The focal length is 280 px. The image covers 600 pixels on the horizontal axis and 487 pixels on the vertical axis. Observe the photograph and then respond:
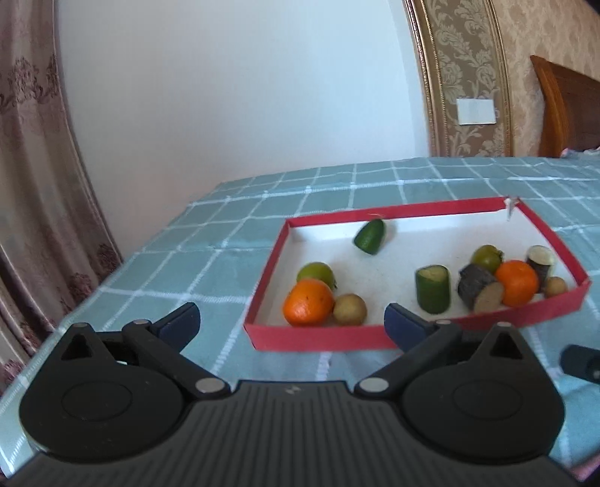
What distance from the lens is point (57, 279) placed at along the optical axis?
2.255 feet

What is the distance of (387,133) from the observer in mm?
847

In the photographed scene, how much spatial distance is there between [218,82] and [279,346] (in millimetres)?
830

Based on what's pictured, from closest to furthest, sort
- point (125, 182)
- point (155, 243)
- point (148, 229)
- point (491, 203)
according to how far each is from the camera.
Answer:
1. point (491, 203)
2. point (155, 243)
3. point (125, 182)
4. point (148, 229)

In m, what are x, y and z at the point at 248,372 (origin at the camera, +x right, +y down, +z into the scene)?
(-0.035, 0.107, 0.201)

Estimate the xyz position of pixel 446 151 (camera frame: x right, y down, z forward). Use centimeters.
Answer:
(49.9, -28.0, 78.1)

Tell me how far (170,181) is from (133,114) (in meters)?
0.283

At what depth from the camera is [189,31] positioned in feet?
2.235

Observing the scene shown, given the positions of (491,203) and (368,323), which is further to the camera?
(491,203)

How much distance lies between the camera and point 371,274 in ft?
0.905

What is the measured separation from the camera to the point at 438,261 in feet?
0.879

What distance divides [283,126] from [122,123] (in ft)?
1.877

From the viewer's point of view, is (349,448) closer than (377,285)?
Yes

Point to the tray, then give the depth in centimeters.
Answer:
(318, 339), 19.5 centimeters

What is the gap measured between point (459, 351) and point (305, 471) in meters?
0.072

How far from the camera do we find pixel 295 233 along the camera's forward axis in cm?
36.1

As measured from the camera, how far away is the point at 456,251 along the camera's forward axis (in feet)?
0.904

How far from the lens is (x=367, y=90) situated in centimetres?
78.5
